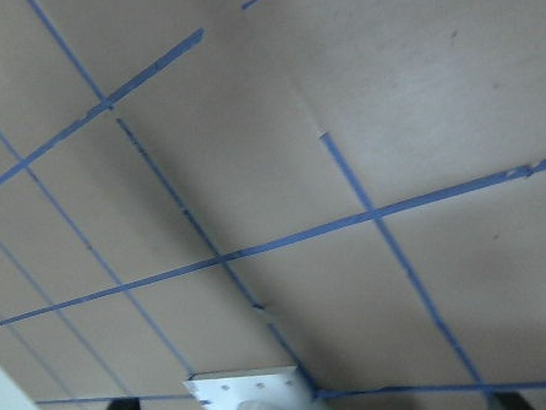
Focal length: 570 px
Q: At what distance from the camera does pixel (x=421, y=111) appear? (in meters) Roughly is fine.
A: Approximately 0.49 m.
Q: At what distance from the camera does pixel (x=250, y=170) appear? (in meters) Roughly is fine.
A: Approximately 0.63 m.
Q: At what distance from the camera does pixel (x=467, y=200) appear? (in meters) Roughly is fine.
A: Approximately 0.52 m.
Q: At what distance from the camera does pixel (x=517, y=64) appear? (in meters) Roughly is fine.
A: Approximately 0.43 m.
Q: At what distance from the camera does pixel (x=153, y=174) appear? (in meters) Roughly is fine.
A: Approximately 0.71 m.
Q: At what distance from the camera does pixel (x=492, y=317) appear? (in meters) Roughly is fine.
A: Approximately 0.58 m.
